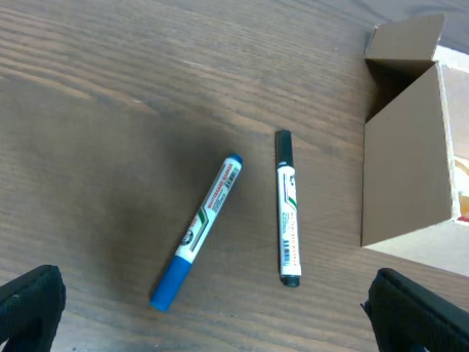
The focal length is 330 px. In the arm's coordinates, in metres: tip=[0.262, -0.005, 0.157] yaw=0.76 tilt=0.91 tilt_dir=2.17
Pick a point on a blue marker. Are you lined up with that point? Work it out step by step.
Blue marker: at (176, 273)
Going straight down, the gripper lands at: (166, 307)
Error right in the image ≈ 0.006 m
Error up in the image ≈ 0.023 m
Image right, in the arm's axes = (cos(yaw), sin(yaw)) = (cos(0.76), sin(0.76)) = (0.725, 0.689)
Image up, in the arm's axes = (-sin(yaw), cos(yaw)) = (-0.689, 0.725)
Move = error right × image right + error up × image up = 0.006 × (0.725, 0.689) + 0.023 × (-0.689, 0.725) = (-0.011, 0.021) m
New position = tip + move = (0.262, -0.005) + (-0.011, 0.021) = (0.251, 0.016) m
Length of the move = √((-0.011)² + 0.021²) = 0.024 m
Lined up (within 0.02 m)? 0.024 ≥ 0.02, so no
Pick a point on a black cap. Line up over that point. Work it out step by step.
Black cap: at (284, 135)
Going straight down, the gripper lands at: (166, 307)
Error right in the image ≈ 0.100 m
Error up in the image ≈ 0.152 m
Image right, in the arm's axes = (cos(yaw), sin(yaw)) = (cos(0.76), sin(0.76)) = (0.725, 0.689)
Image up, in the arm's axes = (-sin(yaw), cos(yaw)) = (-0.689, 0.725)
Move = error right × image right + error up × image up = 0.100 × (0.725, 0.689) + 0.152 × (-0.689, 0.725) = (-0.032, 0.179) m
New position = tip + move = (0.262, -0.005) + (-0.032, 0.179) = (0.230, 0.174) m
Length of the move = √((-0.032)² + 0.179²) = 0.182 m
Already lined up (within 0.02 m)? 0.182 ≥ 0.02, so no
